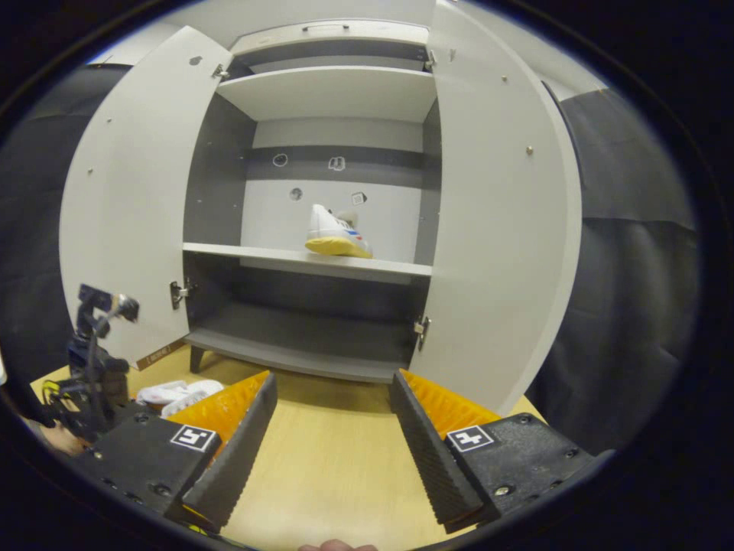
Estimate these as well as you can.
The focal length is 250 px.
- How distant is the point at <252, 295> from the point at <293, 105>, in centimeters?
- 62.7 cm
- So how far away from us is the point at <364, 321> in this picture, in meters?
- 0.603 m or so.
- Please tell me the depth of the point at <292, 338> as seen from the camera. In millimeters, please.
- It's roughly 461 mm from the lens.
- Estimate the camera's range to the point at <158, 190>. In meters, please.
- About 0.276 m from the camera.
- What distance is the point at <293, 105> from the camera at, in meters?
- 0.483 m.
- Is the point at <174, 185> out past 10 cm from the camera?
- Yes
